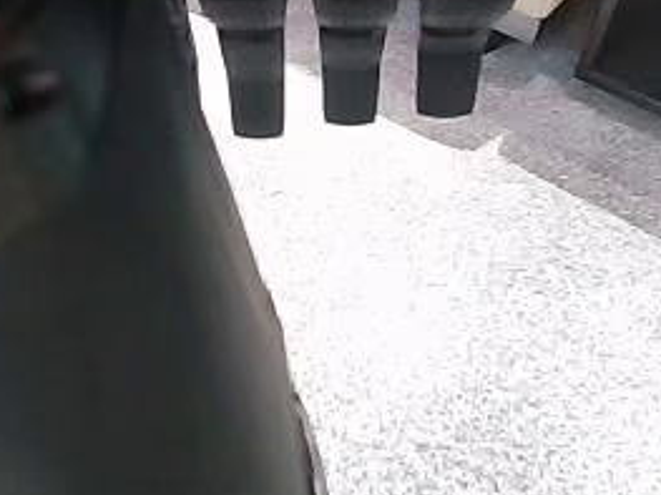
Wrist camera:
### Is the spot at pixel (116, 66) farther from the camera than the spot at pixel (619, 59), or is it the other way around?
The spot at pixel (619, 59)

### So how far is the spot at pixel (104, 285) from the spot at pixel (31, 182)?
Approximately 1.3 cm

### What distance is the spot at pixel (31, 182) from the camera at?
Approximately 6.2 cm

### If I'm looking through this camera, how far away is the spot at pixel (395, 244)?
Approximately 62.6 cm

### From the camera, how far is the spot at pixel (468, 385)?
Approximately 54.7 cm

### What is the true 3D distance from the spot at pixel (395, 244) to the spot at pixel (116, 66)?
Approximately 56.7 cm

### Say the depth of the spot at pixel (104, 285).
Approximately 7.1 cm

